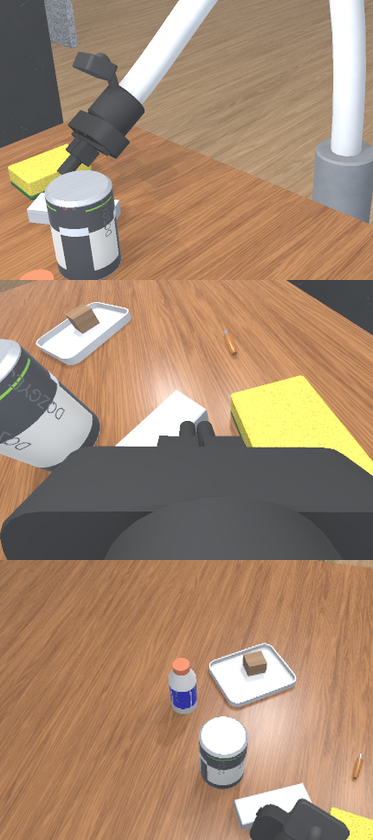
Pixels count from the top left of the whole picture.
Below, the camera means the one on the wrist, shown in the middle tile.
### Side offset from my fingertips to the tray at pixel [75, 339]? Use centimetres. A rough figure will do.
It's 20 cm left.

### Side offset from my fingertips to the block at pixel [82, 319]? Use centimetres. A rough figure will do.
It's 19 cm left.

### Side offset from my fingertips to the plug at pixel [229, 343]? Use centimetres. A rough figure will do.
It's 5 cm right.

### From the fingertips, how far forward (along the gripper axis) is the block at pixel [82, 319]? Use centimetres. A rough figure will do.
Estimated 23 cm.

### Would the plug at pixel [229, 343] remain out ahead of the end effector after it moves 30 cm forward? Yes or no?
no

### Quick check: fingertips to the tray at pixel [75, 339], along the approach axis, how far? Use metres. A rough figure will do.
That'd be 0.23 m.

